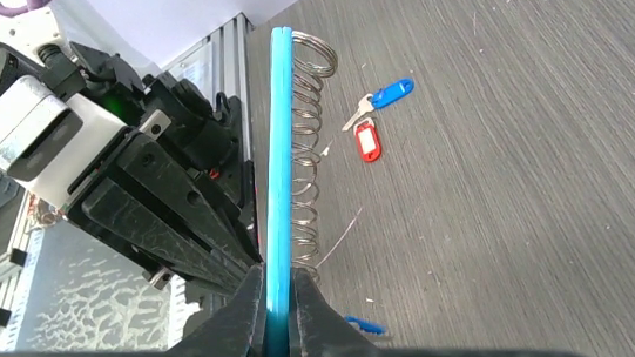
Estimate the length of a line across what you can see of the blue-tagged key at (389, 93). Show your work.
True span ≈ 4.9 cm
Opposite edges: (371, 103), (413, 82)
Span in the image = √((413 − 371)² + (103 − 82)²) = 47 px
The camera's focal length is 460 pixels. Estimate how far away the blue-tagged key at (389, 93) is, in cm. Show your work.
Distance = focal length × true span / span in the image = 460 × 4.9 / 47 = 48.0 cm
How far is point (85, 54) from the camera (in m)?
0.363
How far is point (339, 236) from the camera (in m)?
0.458
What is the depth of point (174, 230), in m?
0.256
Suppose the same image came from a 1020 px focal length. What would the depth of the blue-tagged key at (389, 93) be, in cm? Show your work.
Distance = focal length × true span / span in the image = 1020 × 4.9 / 47 = 106.3 cm
